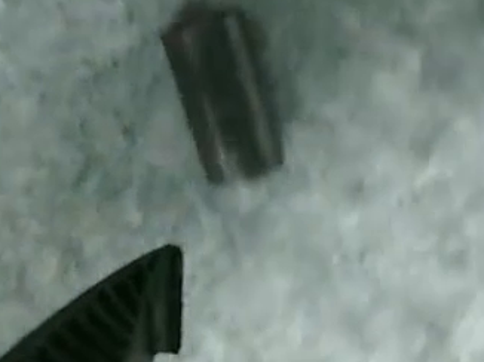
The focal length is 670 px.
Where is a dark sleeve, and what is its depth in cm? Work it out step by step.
Pixel: (224, 92)
Endpoints: (199, 0), (254, 177)
Size in the image = sqrt((254 - 199)**2 + (177 - 0)**2) = 185 px
Actual size ~ 4.1 cm
Distance from the camera = focal length * actual size / size in the image = 670 * 4.1 / 185 = 14.8 cm
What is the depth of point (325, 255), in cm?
16.8
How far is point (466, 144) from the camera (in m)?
0.164
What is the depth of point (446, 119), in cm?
16.2
